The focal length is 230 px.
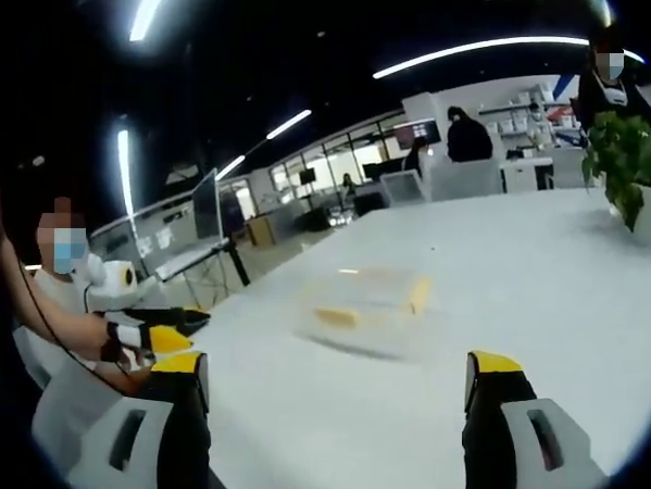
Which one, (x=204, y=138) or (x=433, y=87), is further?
(x=433, y=87)

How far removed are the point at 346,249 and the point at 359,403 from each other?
0.56m

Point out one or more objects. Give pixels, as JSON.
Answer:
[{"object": "seated person", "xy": [65, 296]}]

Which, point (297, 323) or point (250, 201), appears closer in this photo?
point (297, 323)

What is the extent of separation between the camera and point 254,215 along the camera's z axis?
5.41 metres

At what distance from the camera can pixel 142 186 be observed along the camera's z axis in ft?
12.71

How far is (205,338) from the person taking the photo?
1.414 ft

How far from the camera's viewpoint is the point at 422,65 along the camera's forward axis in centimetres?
374.0

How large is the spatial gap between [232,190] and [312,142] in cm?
239.7

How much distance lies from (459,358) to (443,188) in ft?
4.73

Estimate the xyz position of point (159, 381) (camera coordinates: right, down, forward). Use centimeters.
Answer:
(-7.0, 5.6, 6.3)

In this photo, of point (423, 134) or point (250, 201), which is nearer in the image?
point (423, 134)

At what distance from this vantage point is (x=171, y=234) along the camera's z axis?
4.36m

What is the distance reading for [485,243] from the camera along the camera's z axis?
1.460ft

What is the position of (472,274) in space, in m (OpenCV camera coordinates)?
(0.268, 0.054, 0.357)

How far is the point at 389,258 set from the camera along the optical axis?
56.2 cm

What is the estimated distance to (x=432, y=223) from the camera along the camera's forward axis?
728 millimetres

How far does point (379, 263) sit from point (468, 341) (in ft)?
1.11
